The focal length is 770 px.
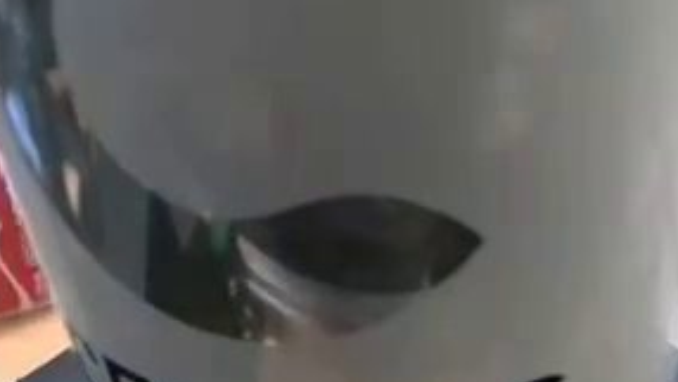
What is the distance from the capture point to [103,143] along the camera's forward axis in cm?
4.9

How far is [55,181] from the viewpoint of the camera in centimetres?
5.3

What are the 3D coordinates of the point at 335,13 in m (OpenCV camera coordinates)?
(0.000, -0.010, 0.043)

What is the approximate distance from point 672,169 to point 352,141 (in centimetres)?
2.4

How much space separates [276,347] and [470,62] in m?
0.023

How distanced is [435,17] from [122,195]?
2.3 centimetres

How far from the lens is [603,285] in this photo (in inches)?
2.16

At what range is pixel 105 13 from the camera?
4.5 cm

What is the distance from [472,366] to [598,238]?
12mm

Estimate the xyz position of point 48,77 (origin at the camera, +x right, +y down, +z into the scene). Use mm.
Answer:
(-18, -7, 48)

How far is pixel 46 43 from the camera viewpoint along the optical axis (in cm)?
4.7

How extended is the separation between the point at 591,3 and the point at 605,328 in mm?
25

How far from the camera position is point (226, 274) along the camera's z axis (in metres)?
0.051

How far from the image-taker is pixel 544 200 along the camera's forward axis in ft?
0.162

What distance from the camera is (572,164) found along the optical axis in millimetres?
49

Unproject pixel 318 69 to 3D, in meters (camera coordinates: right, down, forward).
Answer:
(-0.001, -0.007, 0.044)

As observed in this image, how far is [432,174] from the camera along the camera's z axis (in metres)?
0.047
